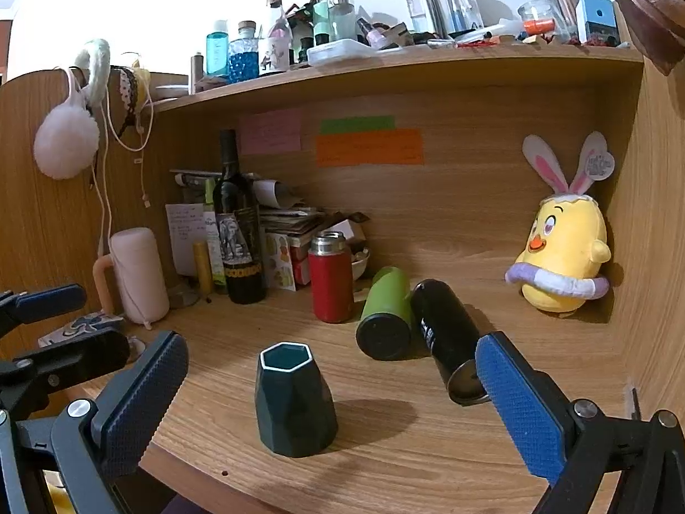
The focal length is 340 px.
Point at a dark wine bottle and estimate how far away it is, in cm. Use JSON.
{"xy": [232, 194], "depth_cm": 54.3}
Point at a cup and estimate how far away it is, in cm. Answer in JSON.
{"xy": [295, 403], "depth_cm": 25.2}
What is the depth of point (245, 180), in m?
0.56
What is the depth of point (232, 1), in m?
0.66
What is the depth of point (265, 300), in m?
0.59
